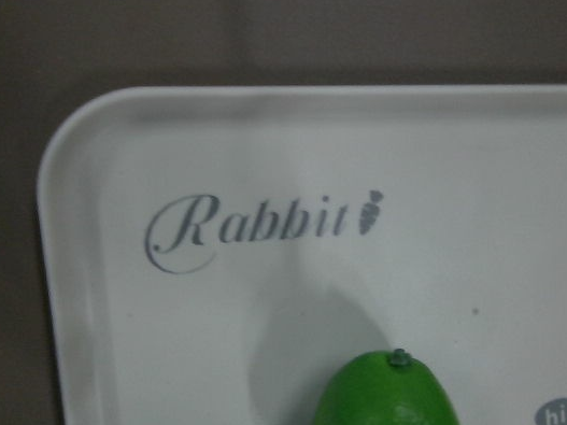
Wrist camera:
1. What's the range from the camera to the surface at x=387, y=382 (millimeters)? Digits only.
164
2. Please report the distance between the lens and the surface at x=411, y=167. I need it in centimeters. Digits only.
19.2
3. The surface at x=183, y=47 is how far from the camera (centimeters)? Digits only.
16.8
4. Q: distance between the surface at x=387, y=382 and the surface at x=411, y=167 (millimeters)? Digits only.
79
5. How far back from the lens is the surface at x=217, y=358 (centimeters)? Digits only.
18.8
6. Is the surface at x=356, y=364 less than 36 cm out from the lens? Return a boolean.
True
